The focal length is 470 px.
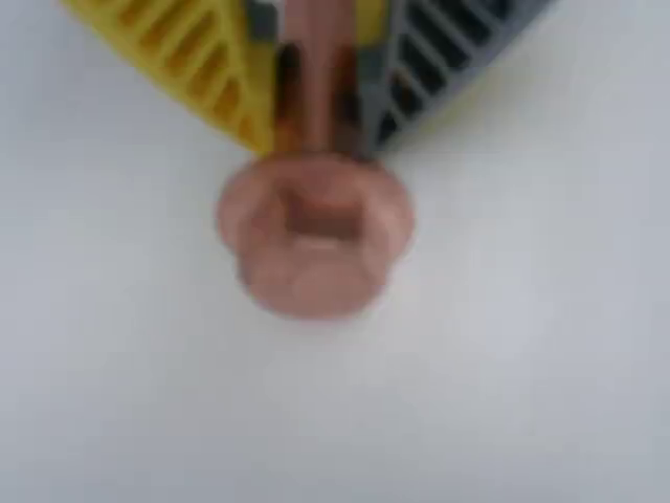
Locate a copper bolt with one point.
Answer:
[315,236]

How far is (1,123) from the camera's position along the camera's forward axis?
0.110 meters
